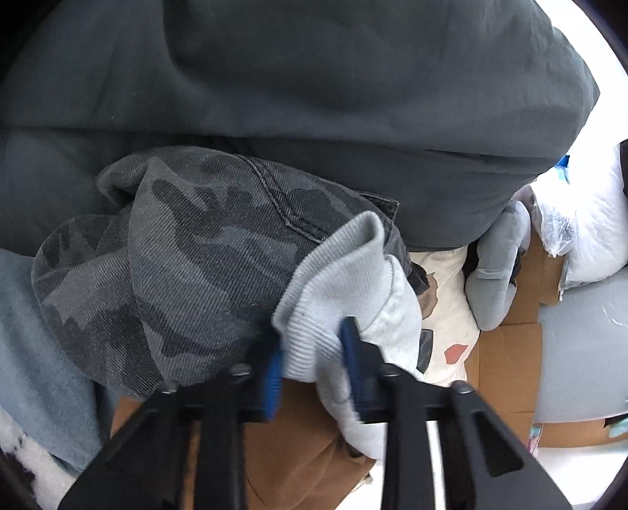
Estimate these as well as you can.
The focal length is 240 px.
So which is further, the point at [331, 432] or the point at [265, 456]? point at [331, 432]
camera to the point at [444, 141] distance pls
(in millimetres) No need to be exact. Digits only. 163
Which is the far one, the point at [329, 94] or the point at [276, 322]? point at [329, 94]
